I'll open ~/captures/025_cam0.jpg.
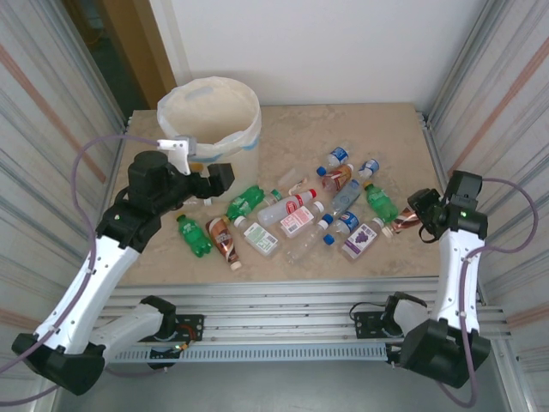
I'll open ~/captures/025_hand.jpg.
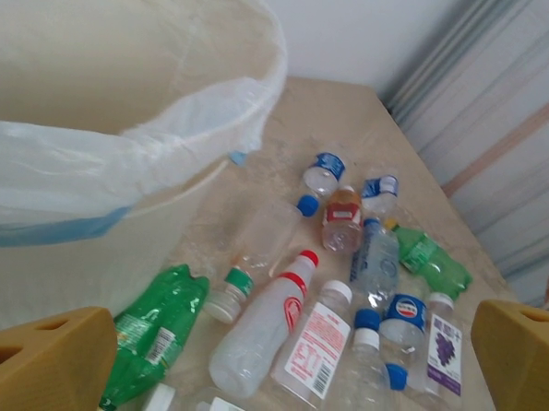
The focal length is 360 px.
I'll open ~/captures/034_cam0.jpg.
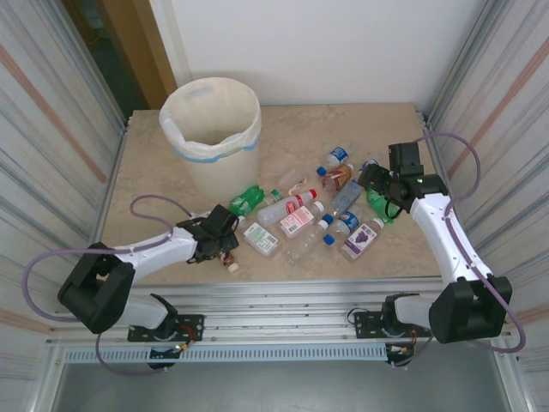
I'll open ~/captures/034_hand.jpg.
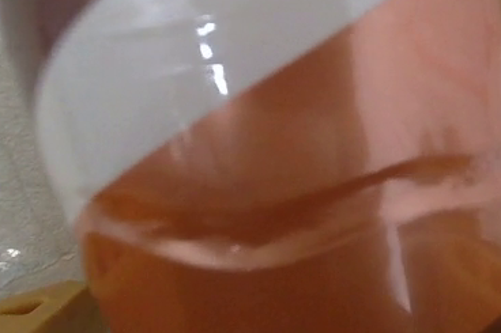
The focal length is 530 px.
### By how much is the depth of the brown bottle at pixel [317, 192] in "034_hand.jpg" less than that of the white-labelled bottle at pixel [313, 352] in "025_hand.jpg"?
32.1 cm

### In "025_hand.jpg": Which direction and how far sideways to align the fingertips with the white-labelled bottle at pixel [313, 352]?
2.6 cm right

